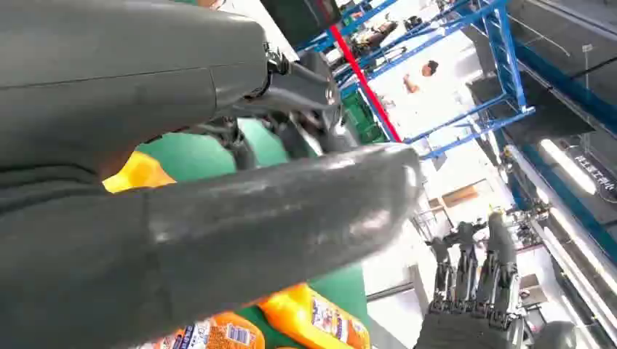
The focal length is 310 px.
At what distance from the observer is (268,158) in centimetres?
75.1

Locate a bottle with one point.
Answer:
[314, 317]

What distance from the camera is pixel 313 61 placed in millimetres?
1191
